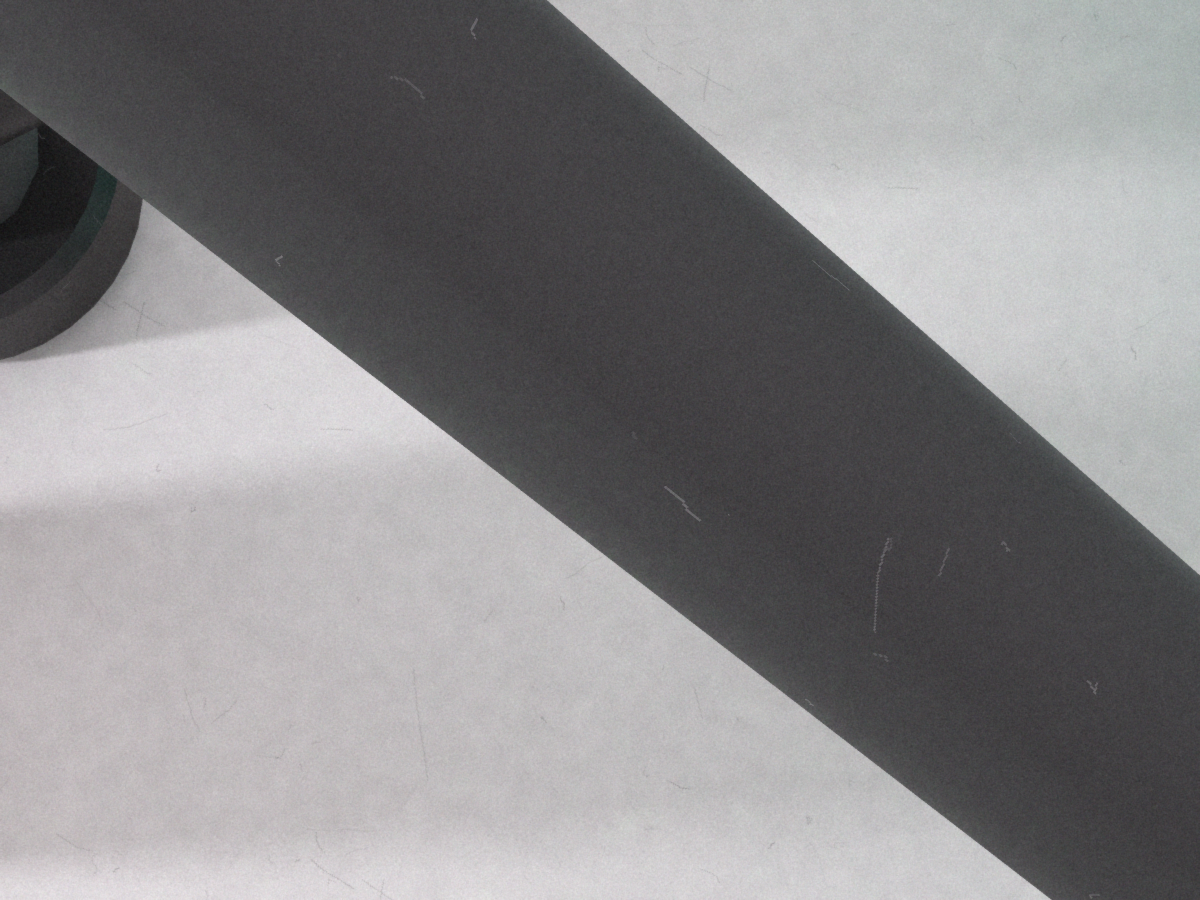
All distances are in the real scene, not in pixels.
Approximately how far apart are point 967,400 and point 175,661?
28.8 centimetres

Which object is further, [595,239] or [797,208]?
[797,208]

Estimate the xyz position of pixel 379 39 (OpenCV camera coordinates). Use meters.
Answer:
(-0.025, -0.047, 0.255)

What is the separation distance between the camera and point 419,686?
53.3 cm

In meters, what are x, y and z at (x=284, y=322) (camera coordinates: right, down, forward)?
(-0.079, -0.032, 0.555)

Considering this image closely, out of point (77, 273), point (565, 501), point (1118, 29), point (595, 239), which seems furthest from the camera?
point (1118, 29)

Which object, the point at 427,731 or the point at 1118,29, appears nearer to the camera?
the point at 427,731

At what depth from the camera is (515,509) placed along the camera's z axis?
54.4 centimetres

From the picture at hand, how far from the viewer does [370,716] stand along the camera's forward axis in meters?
0.532

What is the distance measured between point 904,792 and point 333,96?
317 mm

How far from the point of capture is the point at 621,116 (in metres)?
0.273

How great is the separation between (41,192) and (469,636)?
0.147 metres

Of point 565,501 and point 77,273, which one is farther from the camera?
point 77,273

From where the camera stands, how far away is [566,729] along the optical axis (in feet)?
1.743

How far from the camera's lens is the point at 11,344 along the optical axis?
54.0 cm

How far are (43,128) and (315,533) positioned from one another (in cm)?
11.7

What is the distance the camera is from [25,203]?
1.722 ft

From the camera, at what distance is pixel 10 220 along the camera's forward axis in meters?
0.524

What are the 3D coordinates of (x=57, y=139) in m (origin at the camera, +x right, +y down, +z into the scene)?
(-0.129, -0.074, 0.529)

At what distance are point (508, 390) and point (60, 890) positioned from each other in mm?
295

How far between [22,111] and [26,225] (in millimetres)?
68

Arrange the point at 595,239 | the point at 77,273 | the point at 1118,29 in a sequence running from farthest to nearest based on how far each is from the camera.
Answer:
the point at 1118,29 → the point at 77,273 → the point at 595,239

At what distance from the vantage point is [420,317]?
26.9 centimetres
